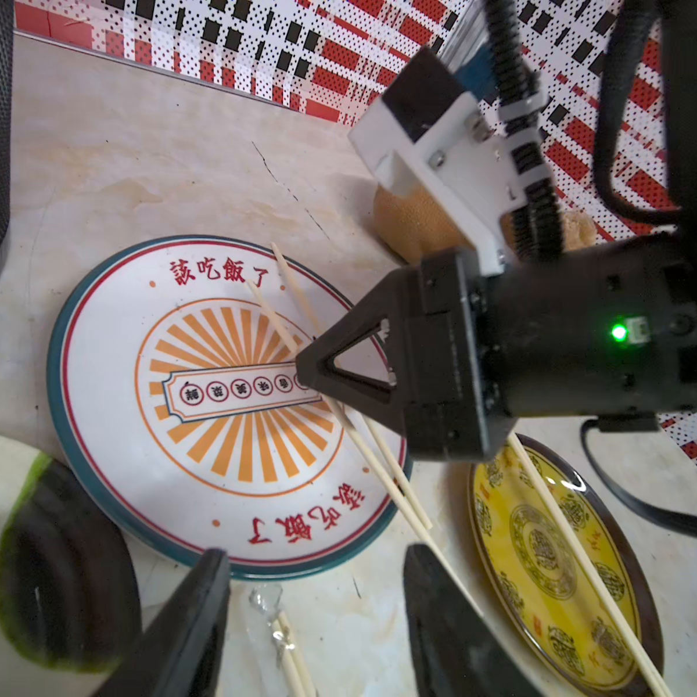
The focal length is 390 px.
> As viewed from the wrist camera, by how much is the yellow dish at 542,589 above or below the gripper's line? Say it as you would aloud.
Fifteen centimetres down.
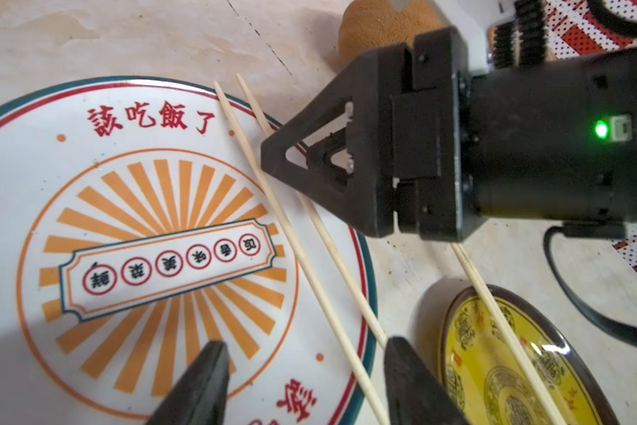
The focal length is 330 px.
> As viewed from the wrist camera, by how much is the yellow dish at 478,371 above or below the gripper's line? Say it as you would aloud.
Eleven centimetres down.
